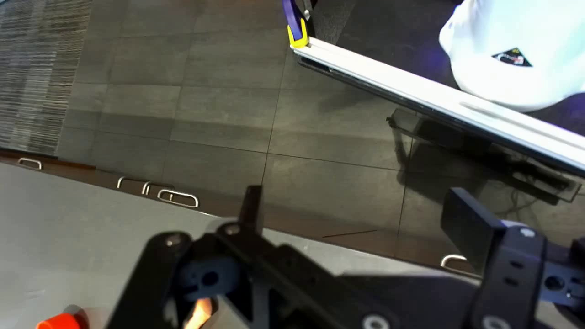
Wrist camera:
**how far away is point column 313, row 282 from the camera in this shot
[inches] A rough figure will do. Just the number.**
3

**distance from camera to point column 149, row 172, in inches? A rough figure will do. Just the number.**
66

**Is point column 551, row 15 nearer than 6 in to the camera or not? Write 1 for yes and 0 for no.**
0

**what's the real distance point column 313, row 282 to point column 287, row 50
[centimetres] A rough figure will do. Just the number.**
150

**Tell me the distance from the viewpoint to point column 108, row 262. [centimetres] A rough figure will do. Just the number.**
53

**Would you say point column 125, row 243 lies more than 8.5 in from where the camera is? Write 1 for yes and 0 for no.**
1

